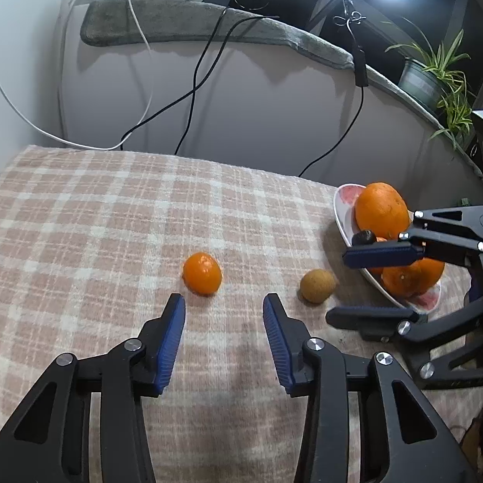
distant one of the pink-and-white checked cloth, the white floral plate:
the white floral plate
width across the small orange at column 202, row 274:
2.8 centimeters
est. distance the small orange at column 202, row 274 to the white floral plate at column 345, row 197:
19.1 centimeters
